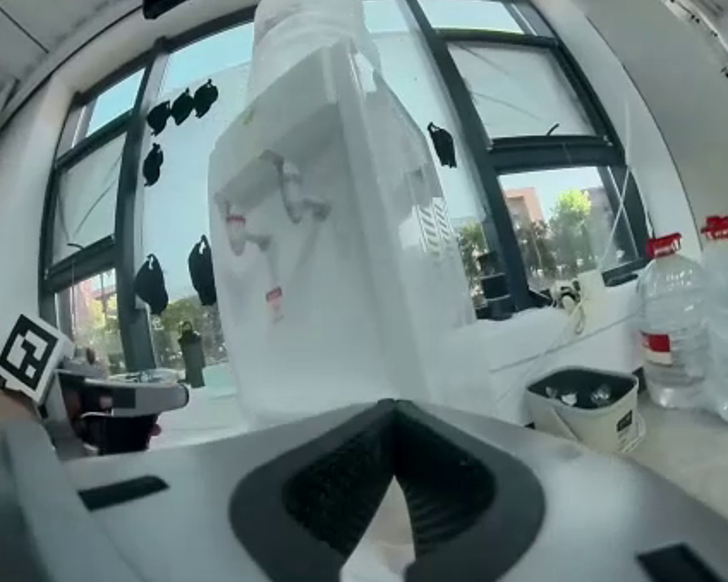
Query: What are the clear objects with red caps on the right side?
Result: They are large plastic water bottles.
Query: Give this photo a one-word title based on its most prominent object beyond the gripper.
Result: Dispenser
Query: Using depth, how far is pixel x=452, y=167 from the dispenser at x=315, y=244 in centimeters? Round it.
Result: 98
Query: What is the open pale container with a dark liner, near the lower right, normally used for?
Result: It is normally used for holding trash.
